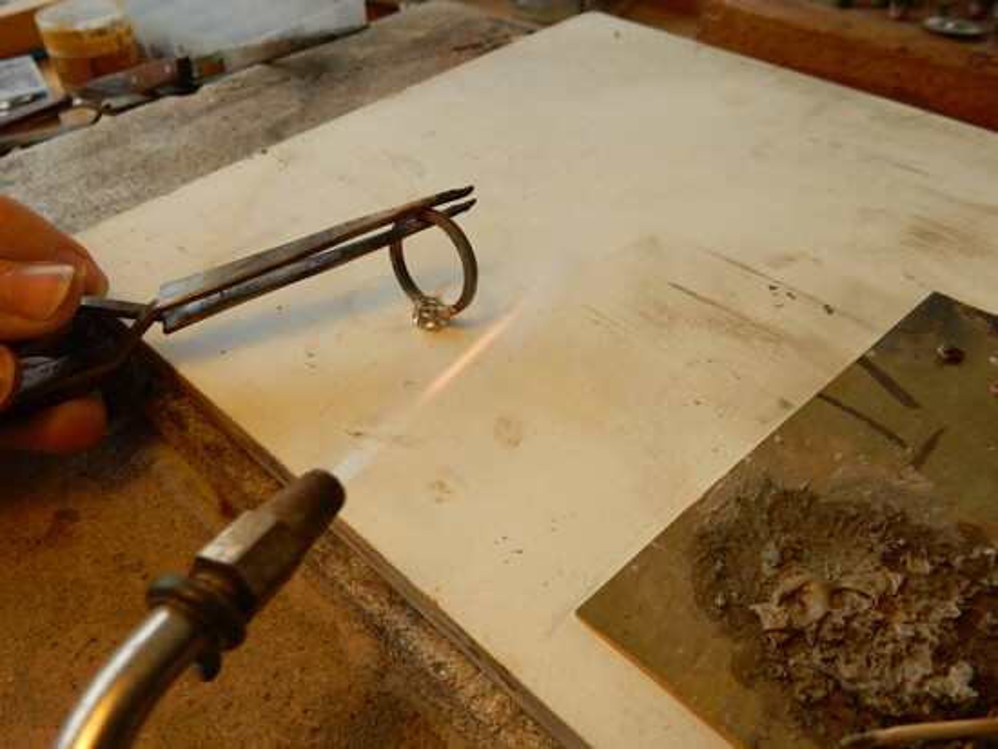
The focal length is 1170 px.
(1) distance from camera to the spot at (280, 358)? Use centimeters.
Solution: 23.8 cm
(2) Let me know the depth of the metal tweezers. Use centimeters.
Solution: 23.1 cm
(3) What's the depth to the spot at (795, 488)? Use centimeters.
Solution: 21.0 cm
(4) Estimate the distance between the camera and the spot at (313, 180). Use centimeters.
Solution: 28.6 cm
